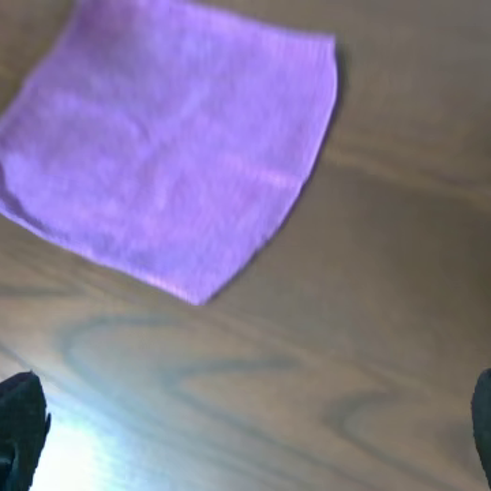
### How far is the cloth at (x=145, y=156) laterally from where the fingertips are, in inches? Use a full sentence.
The sideways correction needed to align the end effector with the cloth at (x=145, y=156) is 4.2 in to the left.

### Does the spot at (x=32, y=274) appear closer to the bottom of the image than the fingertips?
No.

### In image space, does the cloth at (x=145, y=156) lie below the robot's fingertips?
No.

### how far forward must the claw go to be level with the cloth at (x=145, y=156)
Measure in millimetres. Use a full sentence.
The fingertips would come level with the cloth at (x=145, y=156) after a forward move of 350 mm.

